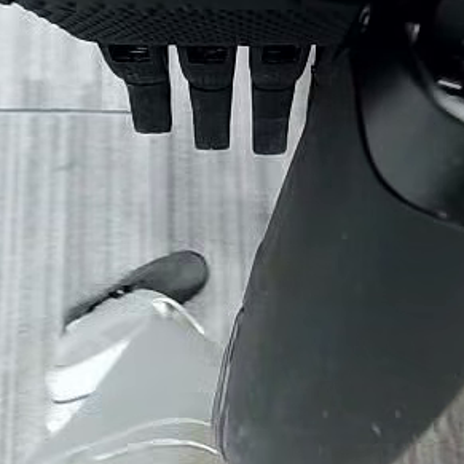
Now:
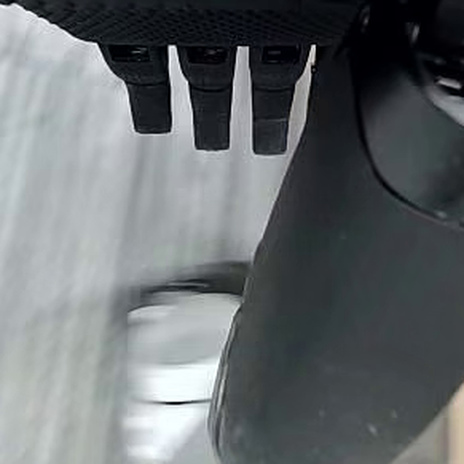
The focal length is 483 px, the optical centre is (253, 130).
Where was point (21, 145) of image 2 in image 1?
[59, 195]
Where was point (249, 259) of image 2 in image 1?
hidden
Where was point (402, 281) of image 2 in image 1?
on the gripper
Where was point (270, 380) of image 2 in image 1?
on the gripper
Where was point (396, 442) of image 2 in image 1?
on the gripper
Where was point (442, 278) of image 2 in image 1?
on the gripper
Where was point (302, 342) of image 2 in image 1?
on the gripper
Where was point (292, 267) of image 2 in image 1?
on the gripper
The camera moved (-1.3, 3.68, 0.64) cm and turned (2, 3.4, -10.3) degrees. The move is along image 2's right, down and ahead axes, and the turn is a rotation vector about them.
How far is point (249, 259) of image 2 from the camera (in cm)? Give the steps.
Match in image 1: hidden, so can't triangulate
Depth by eye ≈ 65.4 cm
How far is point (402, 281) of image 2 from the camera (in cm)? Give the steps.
Match in image 1: it moves with the camera, so can't triangulate
Depth by eye ≈ 6.6 cm
